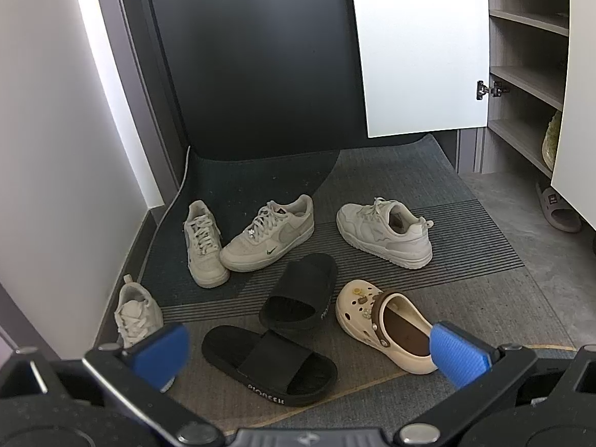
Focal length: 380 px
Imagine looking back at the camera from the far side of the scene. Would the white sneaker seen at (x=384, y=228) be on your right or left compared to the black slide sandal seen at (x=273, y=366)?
left

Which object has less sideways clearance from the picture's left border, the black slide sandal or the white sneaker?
the black slide sandal

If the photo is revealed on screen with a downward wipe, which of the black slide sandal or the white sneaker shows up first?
the white sneaker

